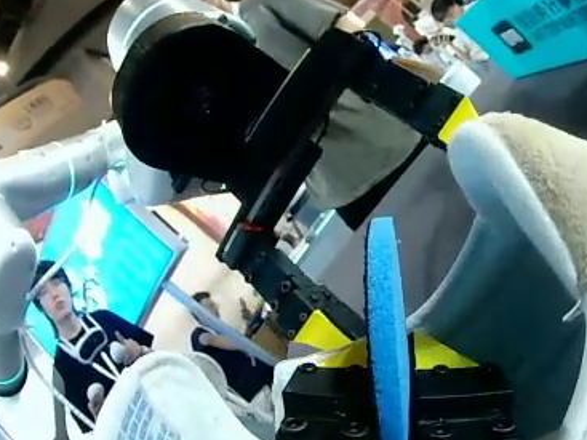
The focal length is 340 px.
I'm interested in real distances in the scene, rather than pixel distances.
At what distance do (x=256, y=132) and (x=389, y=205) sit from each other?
20.89 inches

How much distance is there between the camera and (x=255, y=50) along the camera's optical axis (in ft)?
0.44

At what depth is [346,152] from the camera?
0.94 metres

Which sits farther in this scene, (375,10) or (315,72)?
(375,10)

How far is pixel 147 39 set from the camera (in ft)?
0.37

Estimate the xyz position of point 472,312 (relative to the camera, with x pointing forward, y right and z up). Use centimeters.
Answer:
(9.5, 5.6, -3.1)

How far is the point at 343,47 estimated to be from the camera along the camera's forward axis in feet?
0.46

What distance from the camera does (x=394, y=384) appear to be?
0.07 metres

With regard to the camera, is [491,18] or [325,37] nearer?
[325,37]

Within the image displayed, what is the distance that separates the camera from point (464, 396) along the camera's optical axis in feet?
0.21

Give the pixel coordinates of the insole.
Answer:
[386, 279]

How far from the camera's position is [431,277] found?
0.30 meters

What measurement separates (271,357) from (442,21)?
2.51 m

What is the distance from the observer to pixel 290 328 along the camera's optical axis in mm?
147

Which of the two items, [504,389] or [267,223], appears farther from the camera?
[267,223]

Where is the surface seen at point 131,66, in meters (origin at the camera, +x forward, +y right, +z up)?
(0.111, -0.067, 0.056)

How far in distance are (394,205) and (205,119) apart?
530mm

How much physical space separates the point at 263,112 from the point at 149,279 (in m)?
1.40
